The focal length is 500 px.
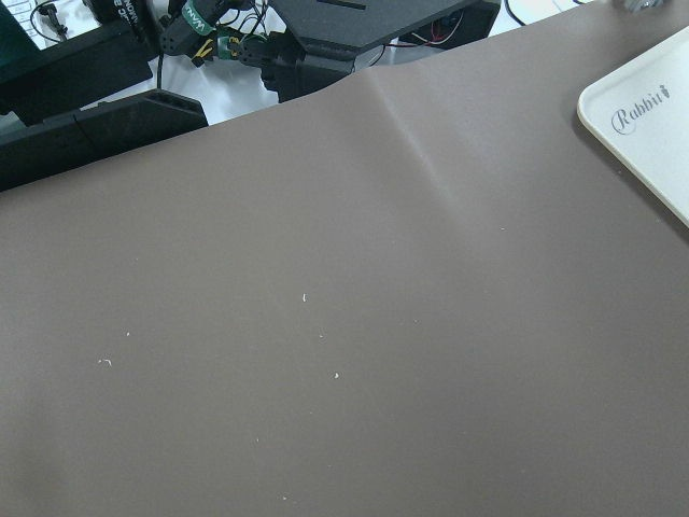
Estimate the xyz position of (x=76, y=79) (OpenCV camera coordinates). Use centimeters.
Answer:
(-31.5, -21.4, 58.7)

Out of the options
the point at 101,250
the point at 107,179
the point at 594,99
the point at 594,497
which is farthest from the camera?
the point at 594,99

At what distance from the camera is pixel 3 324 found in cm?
40.9

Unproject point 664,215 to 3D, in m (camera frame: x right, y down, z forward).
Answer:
(0.299, -0.043, 0.467)

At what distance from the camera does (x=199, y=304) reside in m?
0.42

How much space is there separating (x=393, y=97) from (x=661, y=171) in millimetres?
271

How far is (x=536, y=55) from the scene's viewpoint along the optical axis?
0.54m

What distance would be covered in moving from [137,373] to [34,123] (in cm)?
38.5

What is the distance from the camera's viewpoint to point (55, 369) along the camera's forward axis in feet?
1.30

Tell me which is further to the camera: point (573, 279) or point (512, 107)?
point (512, 107)

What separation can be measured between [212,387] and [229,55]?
0.43 metres

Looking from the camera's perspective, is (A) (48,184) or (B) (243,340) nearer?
(B) (243,340)

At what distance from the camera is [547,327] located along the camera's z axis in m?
0.42

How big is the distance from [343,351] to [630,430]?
9.12 inches

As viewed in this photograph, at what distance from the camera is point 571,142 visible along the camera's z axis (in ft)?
1.63

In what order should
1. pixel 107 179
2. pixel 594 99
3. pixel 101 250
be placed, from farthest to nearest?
1. pixel 594 99
2. pixel 107 179
3. pixel 101 250

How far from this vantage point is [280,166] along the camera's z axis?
47.6 cm

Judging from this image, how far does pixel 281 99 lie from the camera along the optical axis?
0.59 meters

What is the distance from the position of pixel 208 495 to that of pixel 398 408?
0.15 meters

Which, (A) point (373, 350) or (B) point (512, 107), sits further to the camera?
(B) point (512, 107)

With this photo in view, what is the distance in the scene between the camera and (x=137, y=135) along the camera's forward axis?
47.2 cm

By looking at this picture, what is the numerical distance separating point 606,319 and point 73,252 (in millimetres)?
462

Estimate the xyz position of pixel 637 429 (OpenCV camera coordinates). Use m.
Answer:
(0.229, 0.131, 0.390)
